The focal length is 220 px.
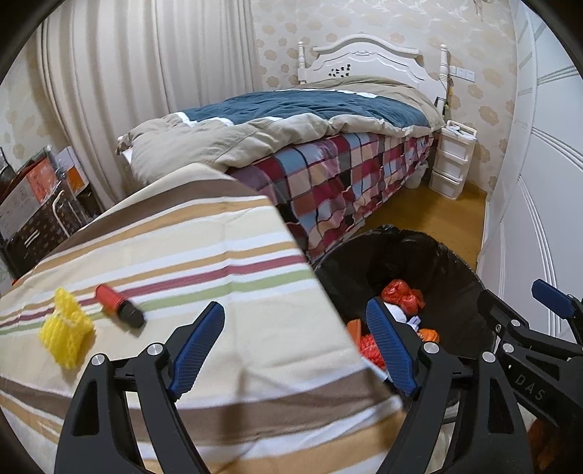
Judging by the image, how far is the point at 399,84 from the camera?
1.246 meters

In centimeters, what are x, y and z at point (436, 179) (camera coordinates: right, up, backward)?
(110.2, 50.3, -140.7)

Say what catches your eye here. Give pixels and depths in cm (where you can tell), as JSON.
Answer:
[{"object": "bed", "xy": [328, 120], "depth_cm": 52.9}, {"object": "yellow foam net", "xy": [67, 328]}, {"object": "striped cloth", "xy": [219, 255], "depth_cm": 21.2}, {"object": "bin", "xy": [456, 263], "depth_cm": 27.9}]

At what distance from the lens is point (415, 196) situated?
141.6 cm

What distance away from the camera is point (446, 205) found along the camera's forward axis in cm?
133.4

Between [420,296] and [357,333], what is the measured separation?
13.6 centimetres

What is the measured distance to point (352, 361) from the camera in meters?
0.130

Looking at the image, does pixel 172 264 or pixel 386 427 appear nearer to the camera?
pixel 386 427

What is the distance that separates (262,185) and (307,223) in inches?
7.43

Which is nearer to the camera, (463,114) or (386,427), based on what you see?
(386,427)

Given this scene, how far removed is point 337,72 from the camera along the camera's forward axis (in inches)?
66.19

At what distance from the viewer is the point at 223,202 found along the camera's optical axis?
0.278 meters

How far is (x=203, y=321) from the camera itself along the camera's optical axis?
9.1 centimetres

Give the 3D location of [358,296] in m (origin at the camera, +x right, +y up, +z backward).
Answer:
(0.104, -0.081, -0.337)

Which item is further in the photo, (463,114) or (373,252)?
(463,114)

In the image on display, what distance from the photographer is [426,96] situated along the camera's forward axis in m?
1.172

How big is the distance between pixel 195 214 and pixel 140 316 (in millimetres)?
149

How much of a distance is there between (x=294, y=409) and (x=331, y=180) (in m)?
0.562
